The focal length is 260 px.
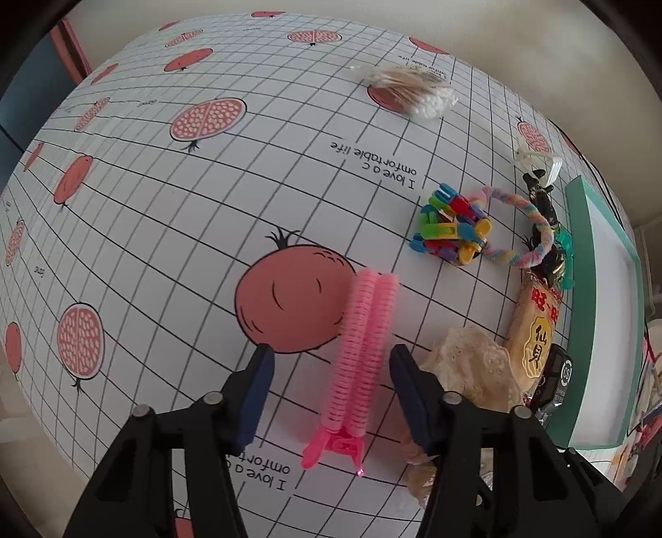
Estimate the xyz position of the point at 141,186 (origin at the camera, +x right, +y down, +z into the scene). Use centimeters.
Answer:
(-15.1, -8.0, 15.4)

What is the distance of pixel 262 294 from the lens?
14.2 cm

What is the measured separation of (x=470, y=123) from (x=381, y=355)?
9.73 inches

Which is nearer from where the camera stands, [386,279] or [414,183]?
[386,279]

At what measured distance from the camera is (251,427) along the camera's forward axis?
0.251ft

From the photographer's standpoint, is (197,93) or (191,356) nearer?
(191,356)

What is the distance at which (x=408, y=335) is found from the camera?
0.466 ft

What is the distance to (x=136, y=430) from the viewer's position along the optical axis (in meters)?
0.054

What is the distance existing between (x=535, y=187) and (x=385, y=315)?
6.77 inches

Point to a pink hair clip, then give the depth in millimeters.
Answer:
(358, 356), 114 millimeters

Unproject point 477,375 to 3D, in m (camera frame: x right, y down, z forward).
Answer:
(0.079, 0.048, 0.112)

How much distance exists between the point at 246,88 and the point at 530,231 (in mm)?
295

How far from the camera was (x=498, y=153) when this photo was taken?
0.187 metres

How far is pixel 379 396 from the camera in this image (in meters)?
0.133

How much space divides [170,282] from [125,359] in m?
0.064

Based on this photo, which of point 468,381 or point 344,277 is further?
point 344,277

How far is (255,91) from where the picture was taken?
0.183 meters

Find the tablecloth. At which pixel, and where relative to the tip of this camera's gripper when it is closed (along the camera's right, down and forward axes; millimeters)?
[207,207], offset (-80, -87, 22)

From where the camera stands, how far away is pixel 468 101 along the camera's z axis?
20.5 cm
